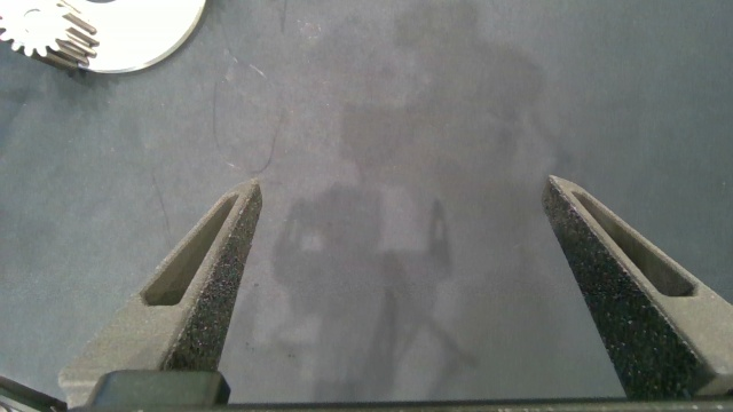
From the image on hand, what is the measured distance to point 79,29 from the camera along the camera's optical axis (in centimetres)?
23.6

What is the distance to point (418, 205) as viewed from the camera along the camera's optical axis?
0.911 feet

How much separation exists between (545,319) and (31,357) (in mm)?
379

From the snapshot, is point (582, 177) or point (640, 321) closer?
point (640, 321)

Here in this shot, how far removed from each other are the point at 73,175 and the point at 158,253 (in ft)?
0.261

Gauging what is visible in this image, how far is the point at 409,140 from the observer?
0.275m

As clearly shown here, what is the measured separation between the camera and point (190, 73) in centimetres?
26.2

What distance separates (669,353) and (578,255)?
35 mm

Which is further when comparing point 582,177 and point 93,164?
point 582,177

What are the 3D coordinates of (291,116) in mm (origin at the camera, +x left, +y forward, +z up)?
(58, 269, 65)

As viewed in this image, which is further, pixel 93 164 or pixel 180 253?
pixel 93 164

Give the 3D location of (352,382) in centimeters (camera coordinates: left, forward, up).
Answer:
(1.5, 28.0, -13.3)

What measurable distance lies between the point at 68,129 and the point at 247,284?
16.5 cm

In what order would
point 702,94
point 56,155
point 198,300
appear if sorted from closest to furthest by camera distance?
point 198,300 < point 56,155 < point 702,94

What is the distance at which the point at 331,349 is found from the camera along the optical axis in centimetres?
27.8

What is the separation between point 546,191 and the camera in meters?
0.121

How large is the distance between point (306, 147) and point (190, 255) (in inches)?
7.39

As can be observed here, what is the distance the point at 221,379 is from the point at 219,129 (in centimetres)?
23.4

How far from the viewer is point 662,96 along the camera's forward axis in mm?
287

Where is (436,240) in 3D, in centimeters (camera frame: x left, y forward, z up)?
(-4.9, 28.0, -2.6)

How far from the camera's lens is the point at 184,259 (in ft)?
0.295

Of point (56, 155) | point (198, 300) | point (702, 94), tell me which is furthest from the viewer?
point (702, 94)

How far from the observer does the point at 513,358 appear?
0.288 m
